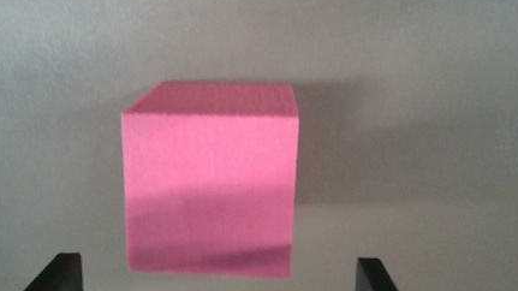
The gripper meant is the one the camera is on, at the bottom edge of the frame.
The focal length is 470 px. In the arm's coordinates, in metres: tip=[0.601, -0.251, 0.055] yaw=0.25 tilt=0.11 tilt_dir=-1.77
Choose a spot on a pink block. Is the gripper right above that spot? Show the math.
Pink block: at (209, 148)
Spot straight below the gripper: (219, 281)
Error right in the image ≈ -0.002 m
Error up in the image ≈ 0.049 m
Image right, in the arm's axes = (cos(yaw), sin(yaw)) = (cos(0.25), sin(0.25)) = (0.969, 0.247)
Image up, in the arm's axes = (-sin(yaw), cos(yaw)) = (-0.247, 0.969)
Move = error right × image right + error up × image up = -0.002 × (0.969, 0.247) + 0.049 × (-0.247, 0.969) = (-0.014, 0.047) m
Target = tip + move = (0.601, -0.251) + (-0.014, 0.047) = (0.587, -0.204) m
Length of the move = √((-0.014)² + 0.047²) = 0.049 m
Lined up (within 0.02 m)? 0.049 ≥ 0.02, so no
